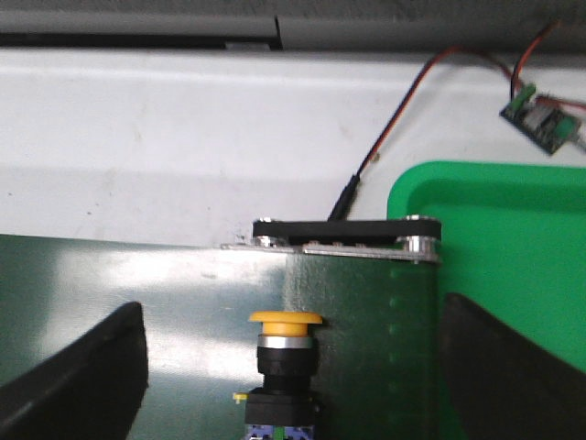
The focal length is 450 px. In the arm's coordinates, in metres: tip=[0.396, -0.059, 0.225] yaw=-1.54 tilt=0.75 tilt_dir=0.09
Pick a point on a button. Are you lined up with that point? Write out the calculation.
Button: at (285, 368)
Going straight down, the gripper lands at: (314, 364)
Offset right in the image ~ -0.014 m
Offset up in the image ~ -0.003 m
Image right, in the arm's axes = (cos(yaw), sin(yaw)) = (cos(-1.54), sin(-1.54)) = (0.031, -1.000)
Image up, in the arm's axes = (-sin(yaw), cos(yaw)) = (1.000, 0.031)
Move = offset right * image right + offset up * image up = -0.014 * (0.031, -1.000) + (-0.003) * (1.000, 0.031) = (-0.003, 0.014) m
New position = tip + move = (0.396, -0.059) + (-0.003, 0.014) = (0.393, -0.045) m
Length of the move = sqrt((-0.003)**2 + 0.014**2) = 0.014 m
Lined up (within 0.02 m)? 0.014 < 0.02, so yes
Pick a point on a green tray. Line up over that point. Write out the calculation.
Green tray: at (494, 238)
Going straight down, the gripper lands at: (314, 364)
Offset right in the image ~ 0.129 m
Offset up in the image ~ 0.086 m
Image right, in the arm's axes = (cos(yaw), sin(yaw)) = (cos(-1.54), sin(-1.54)) = (0.031, -1.000)
Image up, in the arm's axes = (-sin(yaw), cos(yaw)) = (1.000, 0.031)
Move = offset right * image right + offset up * image up = 0.129 * (0.031, -1.000) + 0.086 * (1.000, 0.031) = (0.090, -0.126) m
New position = tip + move = (0.396, -0.059) + (0.090, -0.126) = (0.486, -0.185) m
Length of the move = sqrt(0.090**2 + (-0.126)**2) = 0.155 m
Already lined up (within 0.02 m)? 0.155 >= 0.02, so no
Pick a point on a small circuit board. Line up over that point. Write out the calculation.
Small circuit board: at (542, 124)
Going straight down, the gripper lands at: (314, 364)
Offset right in the image ~ 0.173 m
Offset up in the image ~ 0.170 m
Image right, in the arm's axes = (cos(yaw), sin(yaw)) = (cos(-1.54), sin(-1.54)) = (0.031, -1.000)
Image up, in the arm's axes = (-sin(yaw), cos(yaw)) = (1.000, 0.031)
Move = offset right * image right + offset up * image up = 0.173 * (0.031, -1.000) + 0.170 * (1.000, 0.031) = (0.175, -0.168) m
New position = tip + move = (0.396, -0.059) + (0.175, -0.168) = (0.571, -0.227) m
Length of the move = sqrt(0.175**2 + (-0.168)**2) = 0.243 m
Already lined up (within 0.02 m)? 0.243 >= 0.02, so no
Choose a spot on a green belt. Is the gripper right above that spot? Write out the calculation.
Green belt: at (184, 303)
Going straight down, the gripper lands at: (314, 364)
Offset right in the image ~ -0.074 m
Offset up in the image ~ 0.034 m
Image right, in the arm's axes = (cos(yaw), sin(yaw)) = (cos(-1.54), sin(-1.54)) = (0.031, -1.000)
Image up, in the arm's axes = (-sin(yaw), cos(yaw)) = (1.000, 0.031)
Move = offset right * image right + offset up * image up = -0.074 * (0.031, -1.000) + 0.034 * (1.000, 0.031) = (0.032, 0.075) m
New position = tip + move = (0.396, -0.059) + (0.032, 0.075) = (0.428, 0.016) m
Length of the move = sqrt(0.032**2 + 0.075**2) = 0.082 m
Lined up (within 0.02 m)? 0.082 >= 0.02, so no
